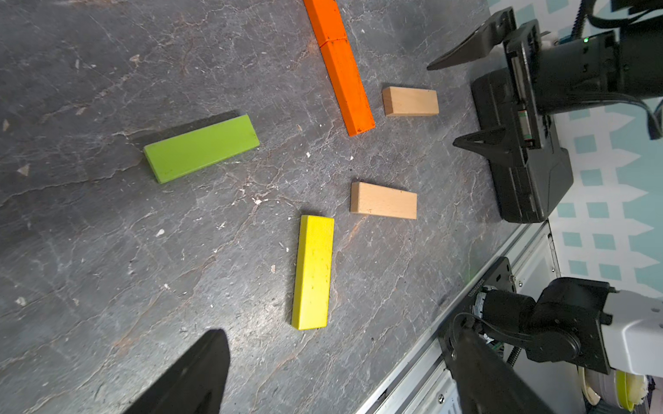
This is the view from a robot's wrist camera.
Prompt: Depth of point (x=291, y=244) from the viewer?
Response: About 259 millimeters

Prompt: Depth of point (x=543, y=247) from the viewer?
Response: About 572 millimeters

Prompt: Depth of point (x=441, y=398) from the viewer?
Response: About 362 millimeters

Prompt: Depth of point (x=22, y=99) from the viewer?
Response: About 164 millimeters

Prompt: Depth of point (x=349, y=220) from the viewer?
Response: About 298 millimeters

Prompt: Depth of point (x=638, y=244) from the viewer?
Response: About 499 millimeters

